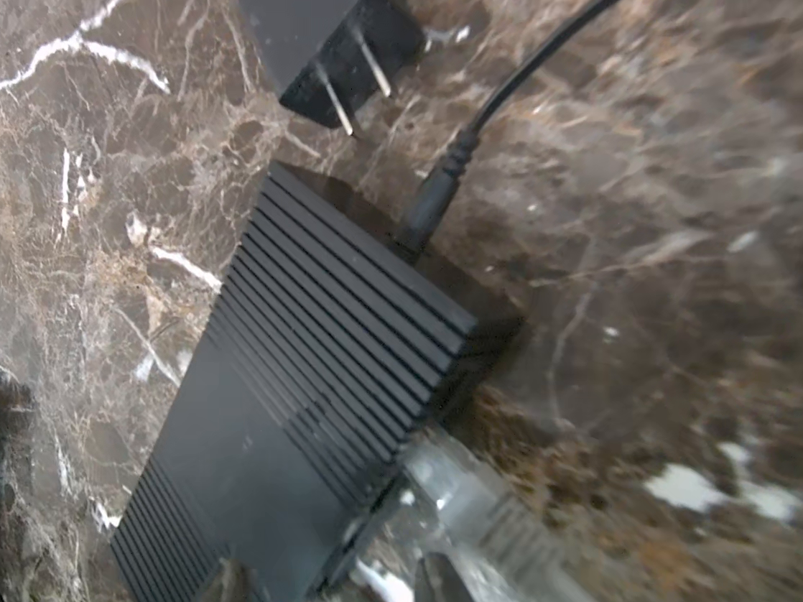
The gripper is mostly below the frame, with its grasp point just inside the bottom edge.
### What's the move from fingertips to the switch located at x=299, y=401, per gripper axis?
0.7 centimetres left, 1.6 centimetres up and 3.3 centimetres forward

